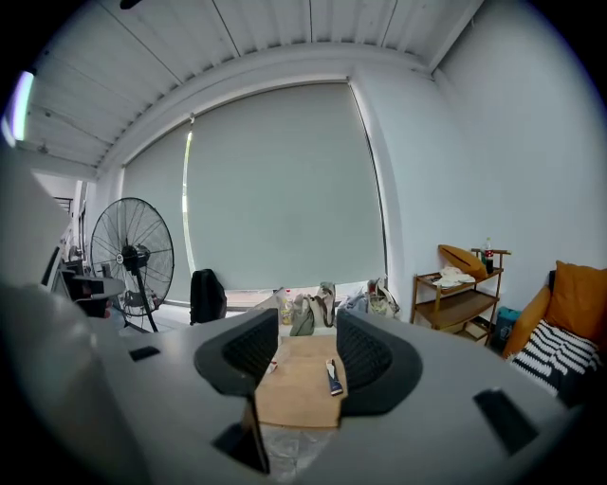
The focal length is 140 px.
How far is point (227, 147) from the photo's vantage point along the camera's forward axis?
106.8cm

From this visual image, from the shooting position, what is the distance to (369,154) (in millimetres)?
1017

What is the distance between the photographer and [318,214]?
3.450ft

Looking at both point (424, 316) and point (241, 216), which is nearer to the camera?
point (424, 316)

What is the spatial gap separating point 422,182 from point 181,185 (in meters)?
2.092

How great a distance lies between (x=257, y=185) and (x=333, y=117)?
35.25 inches

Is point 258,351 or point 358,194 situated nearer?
point 258,351

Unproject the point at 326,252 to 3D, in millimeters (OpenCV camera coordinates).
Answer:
(152, 65, 1062)

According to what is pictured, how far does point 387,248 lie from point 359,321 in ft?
3.704

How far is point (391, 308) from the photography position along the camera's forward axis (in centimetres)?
77.9

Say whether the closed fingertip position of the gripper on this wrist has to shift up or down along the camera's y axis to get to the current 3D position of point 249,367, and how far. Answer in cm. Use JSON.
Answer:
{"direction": "down", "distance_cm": 2.4}

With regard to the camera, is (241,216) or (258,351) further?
(241,216)

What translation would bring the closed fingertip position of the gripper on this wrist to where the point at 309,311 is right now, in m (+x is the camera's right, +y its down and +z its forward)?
(0.028, 0.393, 0.791)

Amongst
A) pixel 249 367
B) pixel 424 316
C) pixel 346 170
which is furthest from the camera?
pixel 346 170

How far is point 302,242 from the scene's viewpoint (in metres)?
1.068

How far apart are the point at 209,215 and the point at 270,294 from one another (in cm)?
87.0

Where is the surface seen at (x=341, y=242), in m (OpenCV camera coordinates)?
(0.265, -0.013, 1.053)

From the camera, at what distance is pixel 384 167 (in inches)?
35.93

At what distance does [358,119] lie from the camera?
100.6 centimetres

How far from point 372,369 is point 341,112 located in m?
1.599

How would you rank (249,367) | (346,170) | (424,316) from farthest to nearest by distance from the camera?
(346,170) → (424,316) → (249,367)

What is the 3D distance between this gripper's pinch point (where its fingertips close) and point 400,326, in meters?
0.073

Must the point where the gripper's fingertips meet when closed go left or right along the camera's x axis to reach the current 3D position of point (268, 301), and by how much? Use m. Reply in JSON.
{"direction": "left", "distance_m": 0.252}

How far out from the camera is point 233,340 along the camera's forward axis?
6.1 cm

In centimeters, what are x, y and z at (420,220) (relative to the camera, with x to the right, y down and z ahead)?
(77.3, -16.0, 81.9)

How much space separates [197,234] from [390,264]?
1.673 m

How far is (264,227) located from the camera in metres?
1.079
